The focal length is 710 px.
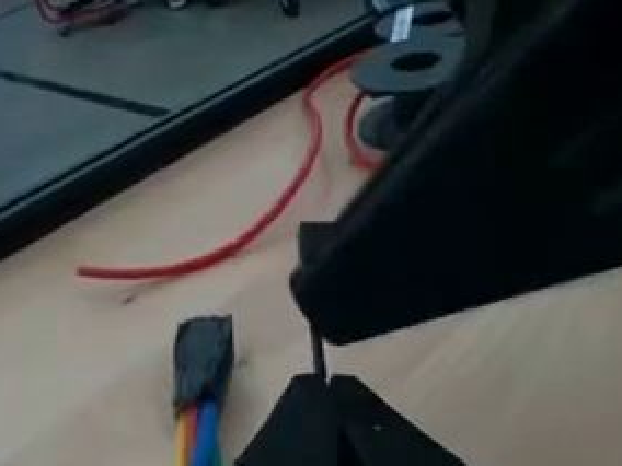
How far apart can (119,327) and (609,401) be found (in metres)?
0.180

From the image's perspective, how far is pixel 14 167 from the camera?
2312mm

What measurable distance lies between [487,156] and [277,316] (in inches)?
7.24

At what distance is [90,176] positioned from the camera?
1.219ft

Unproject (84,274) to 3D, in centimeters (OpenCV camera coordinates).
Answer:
(-9.7, 1.8, 29.9)

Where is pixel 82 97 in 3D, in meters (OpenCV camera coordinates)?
(-0.902, -0.531, 2.787)

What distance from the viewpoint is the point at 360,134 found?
382 mm

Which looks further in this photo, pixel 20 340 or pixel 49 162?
pixel 49 162

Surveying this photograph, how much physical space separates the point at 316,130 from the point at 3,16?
4.477 meters

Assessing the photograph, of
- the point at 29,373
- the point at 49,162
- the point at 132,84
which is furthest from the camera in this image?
the point at 132,84

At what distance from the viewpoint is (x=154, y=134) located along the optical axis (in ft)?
1.301

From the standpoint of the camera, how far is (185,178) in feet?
1.260

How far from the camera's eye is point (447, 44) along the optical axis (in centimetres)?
38.3

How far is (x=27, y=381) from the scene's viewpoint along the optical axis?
0.261 m

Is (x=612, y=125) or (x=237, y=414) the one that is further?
(x=237, y=414)

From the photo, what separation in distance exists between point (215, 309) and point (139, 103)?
7.977 feet

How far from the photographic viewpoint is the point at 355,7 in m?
3.052

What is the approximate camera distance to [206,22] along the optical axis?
129.88 inches

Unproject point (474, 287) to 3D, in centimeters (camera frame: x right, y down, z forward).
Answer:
(2.3, 0.8, 10.0)

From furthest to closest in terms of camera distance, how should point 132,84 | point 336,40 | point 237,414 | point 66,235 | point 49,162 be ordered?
point 132,84 > point 49,162 > point 336,40 > point 66,235 > point 237,414

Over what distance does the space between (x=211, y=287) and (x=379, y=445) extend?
218mm

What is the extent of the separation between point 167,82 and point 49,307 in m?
2.549

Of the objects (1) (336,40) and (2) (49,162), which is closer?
(1) (336,40)
